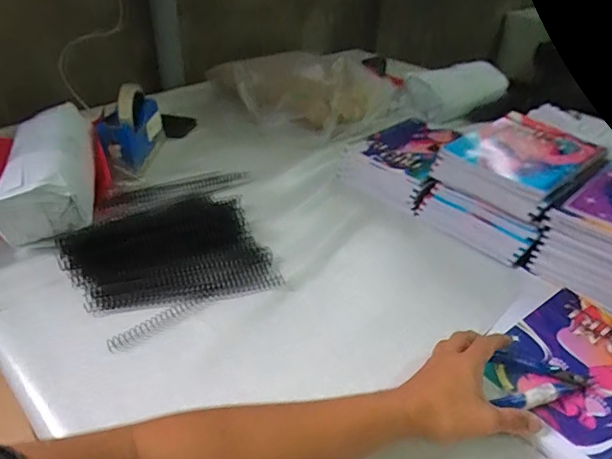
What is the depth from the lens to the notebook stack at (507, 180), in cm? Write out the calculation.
Opposite edges: (604, 149), (511, 264)
Physical size across the line of sight: about 21.7 cm
Apparent size = sqrt((604 - 511)^2 + (264 - 149)^2) = 148 px
Focal length: about 440 px
Depth = focal length * physical size / apparent size = 440 * 21.7 / 148 = 64.5 cm
